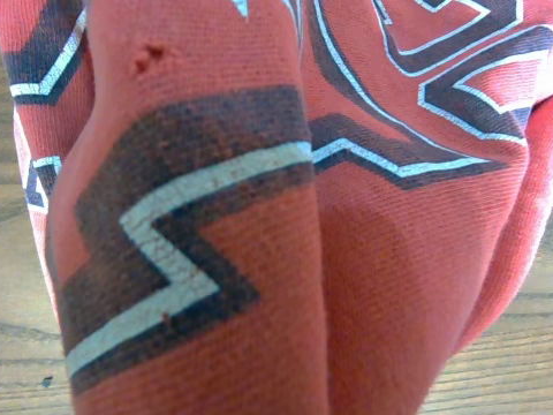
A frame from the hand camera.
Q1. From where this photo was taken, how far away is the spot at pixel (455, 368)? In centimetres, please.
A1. 20.5 cm

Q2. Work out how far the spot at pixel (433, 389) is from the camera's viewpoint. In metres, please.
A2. 0.207 m

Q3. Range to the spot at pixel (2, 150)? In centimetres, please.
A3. 15.0 cm

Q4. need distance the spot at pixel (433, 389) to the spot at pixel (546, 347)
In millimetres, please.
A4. 65 mm

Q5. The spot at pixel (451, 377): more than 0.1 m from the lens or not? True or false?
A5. true

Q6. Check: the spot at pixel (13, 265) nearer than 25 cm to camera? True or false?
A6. true

